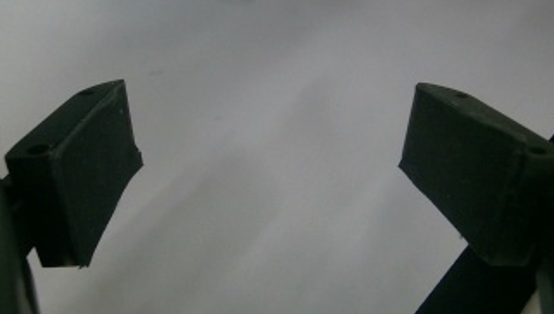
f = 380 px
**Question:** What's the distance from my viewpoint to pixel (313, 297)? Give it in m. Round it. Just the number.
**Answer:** 0.13

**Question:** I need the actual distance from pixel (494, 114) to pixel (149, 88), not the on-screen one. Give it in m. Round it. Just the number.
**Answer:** 0.12

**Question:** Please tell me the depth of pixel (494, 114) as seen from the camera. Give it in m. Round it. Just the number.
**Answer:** 0.09

